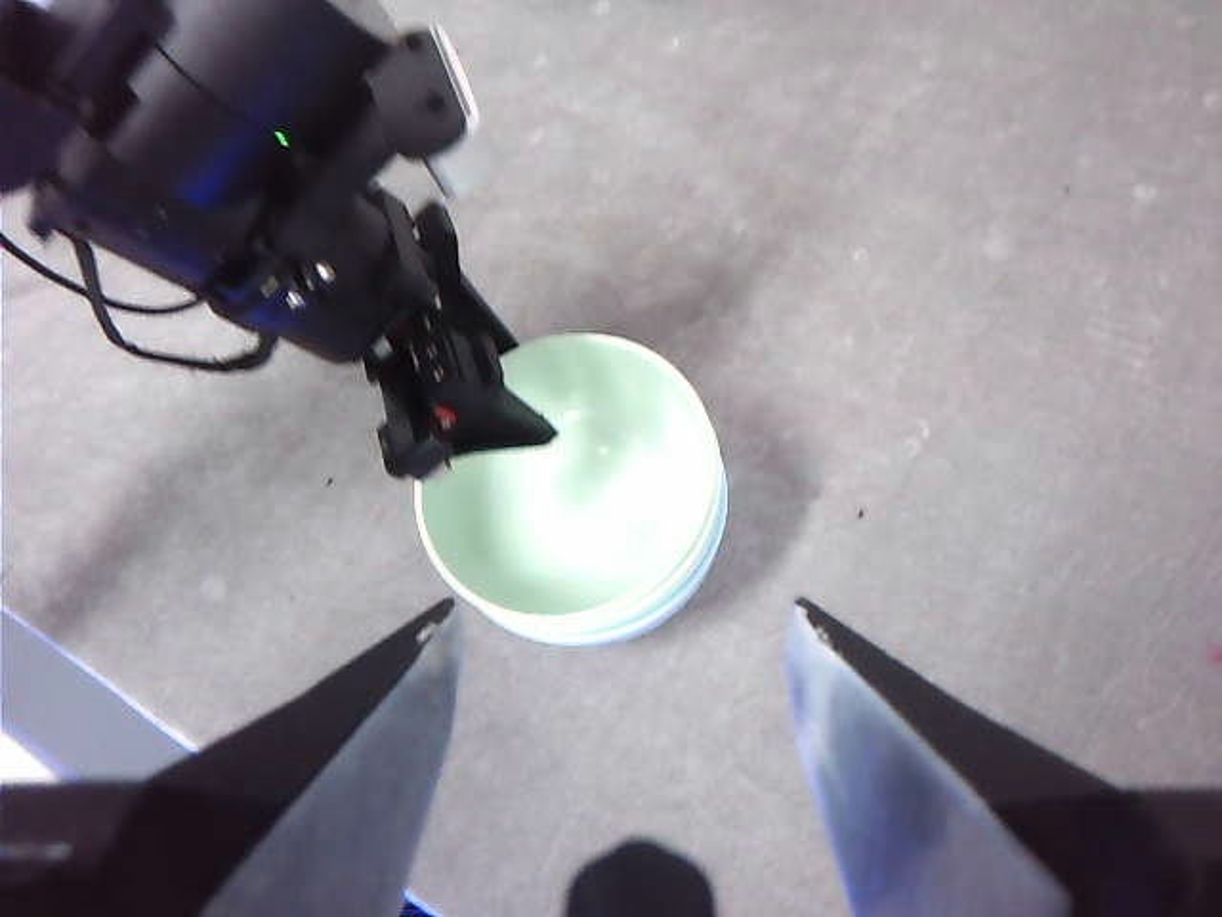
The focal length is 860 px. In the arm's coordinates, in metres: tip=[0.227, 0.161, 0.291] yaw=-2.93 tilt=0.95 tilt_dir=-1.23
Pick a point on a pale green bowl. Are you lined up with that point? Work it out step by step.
Pale green bowl: pixel (569, 530)
Where the gripper would land if lowered straight down: (728, 872)
Gap right in the picture ≈ -0.068 m
Gap up in the picture ≈ 0.147 m
Picture right, in the arm's axes = (cos(yaw), sin(yaw)) = (cos(-2.93), sin(-2.93)) = (-0.978, -0.210)
Picture up, in the arm's axes = (-sin(yaw), cos(yaw)) = (0.210, -0.978)
Move = gap right · picture right + gap up · picture up = -0.068 · (-0.978, -0.210) + 0.147 · (0.210, -0.978) = (0.097, -0.129) m
New position = tip + move = (0.227, 0.161) + (0.097, -0.129) = (0.324, 0.032) m
Distance to move = √(0.097² + (-0.129)²) = 0.161 m
Lined up (within 0.02 m)? 0.161 ≥ 0.02, so no
